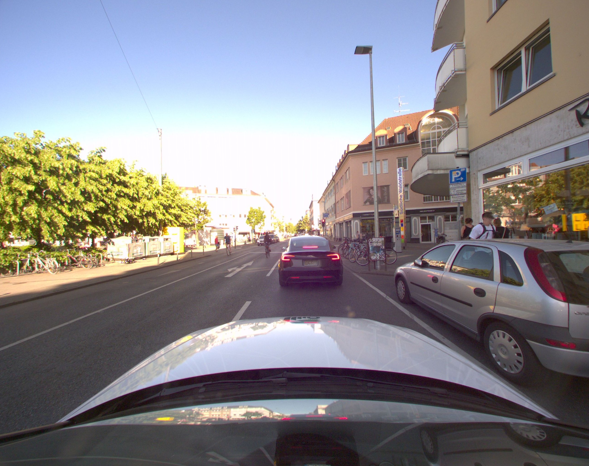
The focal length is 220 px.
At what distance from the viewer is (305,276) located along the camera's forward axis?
5.75m

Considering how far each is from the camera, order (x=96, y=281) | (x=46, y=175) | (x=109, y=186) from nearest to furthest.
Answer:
1. (x=96, y=281)
2. (x=46, y=175)
3. (x=109, y=186)

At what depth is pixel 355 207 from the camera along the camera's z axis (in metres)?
27.0

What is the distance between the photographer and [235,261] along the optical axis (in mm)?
13459

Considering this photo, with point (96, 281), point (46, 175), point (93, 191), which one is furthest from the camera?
point (93, 191)

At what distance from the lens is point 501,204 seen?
8.05 meters

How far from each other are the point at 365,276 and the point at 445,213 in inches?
844

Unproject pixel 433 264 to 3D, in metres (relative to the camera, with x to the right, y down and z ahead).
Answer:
(2.36, 0.53, 3.73)

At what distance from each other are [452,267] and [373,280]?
3.87 m

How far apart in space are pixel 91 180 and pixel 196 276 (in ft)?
33.6

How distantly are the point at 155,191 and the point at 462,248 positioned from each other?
2035 cm

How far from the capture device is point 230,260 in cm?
1429

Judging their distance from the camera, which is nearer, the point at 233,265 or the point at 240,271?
the point at 240,271

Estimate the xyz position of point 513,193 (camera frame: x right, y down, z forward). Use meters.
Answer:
(8.12, -1.44, 8.04)

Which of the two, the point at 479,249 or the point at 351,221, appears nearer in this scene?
the point at 479,249

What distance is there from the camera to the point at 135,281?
8.81m

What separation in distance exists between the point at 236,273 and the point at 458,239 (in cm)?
746

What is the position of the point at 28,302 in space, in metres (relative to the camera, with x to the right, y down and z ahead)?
(-7.39, 1.89, 6.33)

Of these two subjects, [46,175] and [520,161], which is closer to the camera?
[520,161]

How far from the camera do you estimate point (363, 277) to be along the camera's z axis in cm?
733

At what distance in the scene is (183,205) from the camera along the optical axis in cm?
2185

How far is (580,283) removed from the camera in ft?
6.52

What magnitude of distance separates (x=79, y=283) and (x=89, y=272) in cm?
304
